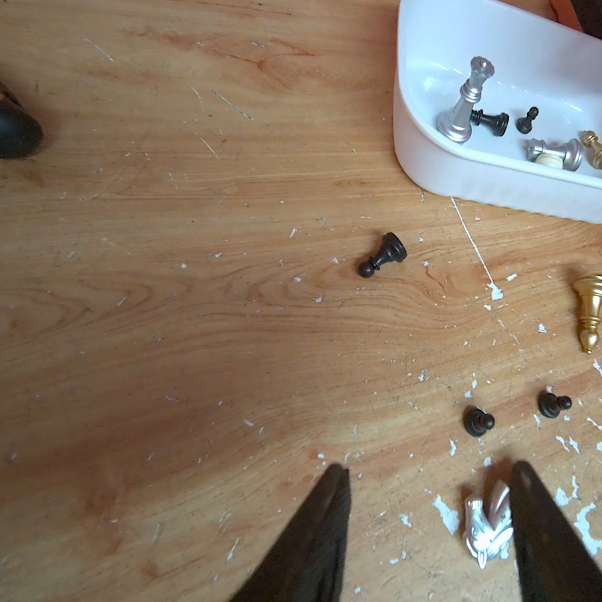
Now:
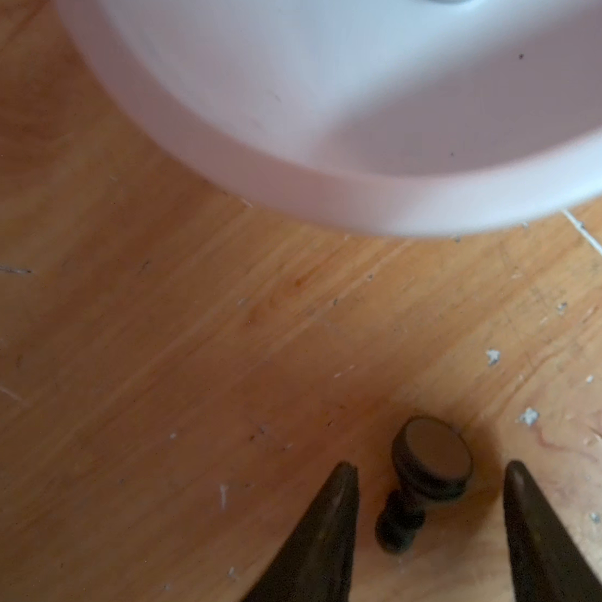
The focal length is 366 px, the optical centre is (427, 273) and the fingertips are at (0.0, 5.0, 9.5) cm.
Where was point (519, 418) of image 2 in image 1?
[422, 262]
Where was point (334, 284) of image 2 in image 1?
[375, 190]
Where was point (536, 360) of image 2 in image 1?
[434, 248]
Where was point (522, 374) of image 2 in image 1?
[428, 250]
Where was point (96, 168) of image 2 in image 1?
[301, 107]
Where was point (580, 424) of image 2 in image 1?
[441, 274]
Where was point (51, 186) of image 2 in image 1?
[277, 100]
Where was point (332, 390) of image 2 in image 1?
[358, 221]
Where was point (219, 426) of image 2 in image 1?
[304, 209]
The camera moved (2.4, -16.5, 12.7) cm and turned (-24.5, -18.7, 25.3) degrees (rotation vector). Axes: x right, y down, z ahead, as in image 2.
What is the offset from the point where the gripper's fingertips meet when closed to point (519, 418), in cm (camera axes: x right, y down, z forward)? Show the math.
Same point in image 1: (422, 262)
Lens distortion: small
Without the rotation = (422, 262) rotated by (24.5, 18.7, -25.3) degrees = (506, 67)
Disparity in y = 67 − 418 = -351 px
Pixels from centre = 67 − 273 = -206 px
Depth = (focal length × move down − pixels from centre × move ahead) / disparity = (366 × (-16.5) − (-206) × 12.7) / (-351) = (-6039 − (-2616.2)) / (-351) = -3422.8 / (-351) = 9.8 cm
Right of the camera ≈ 2.4 cm
Down from the camera ≈ 3.6 cm
From the fingertips = (right, down, depth) − fingertips = (2.4, 3.6, 9.8) − (0.0, 5.0, 9.5) = (2.4, -1.4, 0.3) cm
Between the fingers? maybe
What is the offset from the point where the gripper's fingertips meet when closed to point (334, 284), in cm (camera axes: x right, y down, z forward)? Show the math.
Same point in image 1: (375, 190)
Lens distortion: small
Without the rotation = (375, 190) rotated by (24.5, 18.7, -25.3) degrees = (419, 12)
Disparity in y = 12 − 284 = -272 px
Pixels from centre = 12 − 273 = -261 px
Depth = (focal length × move down − pixels from centre × move ahead) / disparity = (366 × (-16.5) − (-261) × 12.7) / (-272) = (-6039 − (-3314.7)) / (-272) = -2724.3 / (-272) = 10.0 cm
Right of the camera = (x − centre x) × depth / focal length = (334 − 427) × 10.0 / 366 = -2.5 cm
Down from the camera = (y − centre y) × depth / focal length = (284 − 273) × 10.0 / 366 = 0.3 cm
From the fingertips = (right, down, depth) − fingertips = (-2.5, 0.3, 10.0) − (0.0, 5.0, 9.5) = (-2.5, -4.7, 0.5) cm
Between the fingers? no
